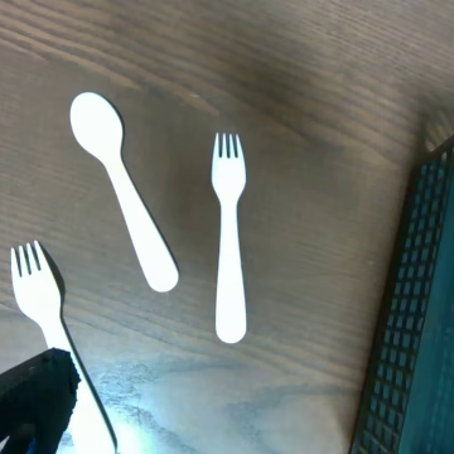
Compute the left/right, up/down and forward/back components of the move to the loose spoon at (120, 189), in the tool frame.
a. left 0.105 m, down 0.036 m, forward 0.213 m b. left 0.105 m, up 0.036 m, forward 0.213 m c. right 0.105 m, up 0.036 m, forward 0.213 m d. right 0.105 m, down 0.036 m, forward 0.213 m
a
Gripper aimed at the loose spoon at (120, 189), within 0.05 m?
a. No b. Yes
a
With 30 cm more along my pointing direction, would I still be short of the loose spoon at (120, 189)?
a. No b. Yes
a
